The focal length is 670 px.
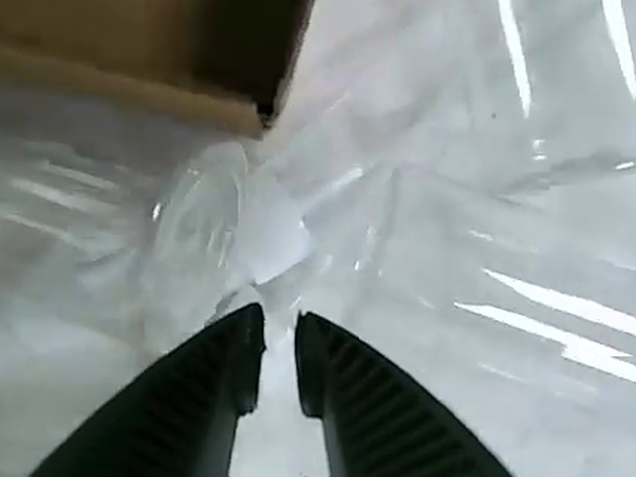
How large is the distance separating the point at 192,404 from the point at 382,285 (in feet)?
0.25

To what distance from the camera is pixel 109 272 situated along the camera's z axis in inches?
6.79

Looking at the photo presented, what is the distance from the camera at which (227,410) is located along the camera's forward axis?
0.11 meters

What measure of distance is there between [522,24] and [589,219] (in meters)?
0.05

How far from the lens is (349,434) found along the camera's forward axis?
0.10 m

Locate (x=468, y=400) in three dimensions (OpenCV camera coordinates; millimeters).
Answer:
(40, 43, 178)

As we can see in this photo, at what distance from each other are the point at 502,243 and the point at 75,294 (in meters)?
0.11

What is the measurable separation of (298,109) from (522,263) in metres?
0.07

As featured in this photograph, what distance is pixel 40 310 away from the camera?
175 millimetres

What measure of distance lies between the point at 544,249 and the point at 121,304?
0.358 ft

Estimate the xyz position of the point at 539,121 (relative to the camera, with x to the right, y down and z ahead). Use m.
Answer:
(0.054, -0.028, 0.164)

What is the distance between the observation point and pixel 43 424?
7.14 inches

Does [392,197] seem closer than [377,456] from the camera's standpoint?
No

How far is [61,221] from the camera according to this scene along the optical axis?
0.17m

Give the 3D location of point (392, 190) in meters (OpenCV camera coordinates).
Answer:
(0.018, -0.012, 0.166)

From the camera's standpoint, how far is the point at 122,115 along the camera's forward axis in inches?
6.58

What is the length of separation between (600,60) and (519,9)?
2.3 centimetres

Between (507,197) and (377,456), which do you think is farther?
(507,197)

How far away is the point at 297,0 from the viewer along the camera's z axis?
0.525 ft

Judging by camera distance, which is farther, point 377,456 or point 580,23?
point 580,23

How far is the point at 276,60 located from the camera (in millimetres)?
162
